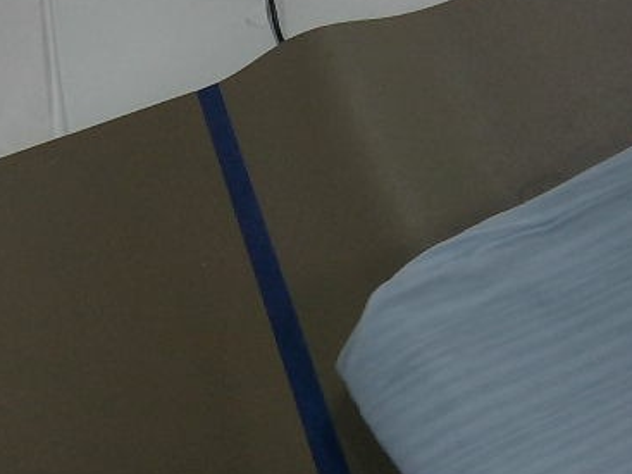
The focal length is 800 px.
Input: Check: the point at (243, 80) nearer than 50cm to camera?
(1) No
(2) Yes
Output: (2)
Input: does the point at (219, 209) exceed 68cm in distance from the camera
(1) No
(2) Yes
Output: (1)
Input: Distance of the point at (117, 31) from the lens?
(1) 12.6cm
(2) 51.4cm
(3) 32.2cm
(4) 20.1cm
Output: (2)
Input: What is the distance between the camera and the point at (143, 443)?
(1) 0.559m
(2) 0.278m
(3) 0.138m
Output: (2)
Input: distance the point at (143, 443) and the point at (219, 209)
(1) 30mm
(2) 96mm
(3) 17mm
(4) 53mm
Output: (2)
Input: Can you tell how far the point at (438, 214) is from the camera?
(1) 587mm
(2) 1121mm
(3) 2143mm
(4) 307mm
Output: (4)
